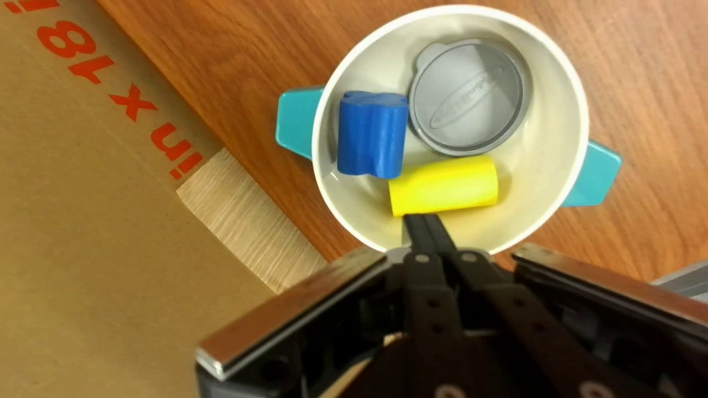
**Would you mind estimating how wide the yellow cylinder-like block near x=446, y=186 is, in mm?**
29

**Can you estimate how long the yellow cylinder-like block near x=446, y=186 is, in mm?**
61

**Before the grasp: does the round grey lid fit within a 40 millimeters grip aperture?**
No

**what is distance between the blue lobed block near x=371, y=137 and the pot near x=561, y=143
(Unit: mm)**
94

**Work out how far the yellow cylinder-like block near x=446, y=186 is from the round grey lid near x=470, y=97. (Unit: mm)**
54

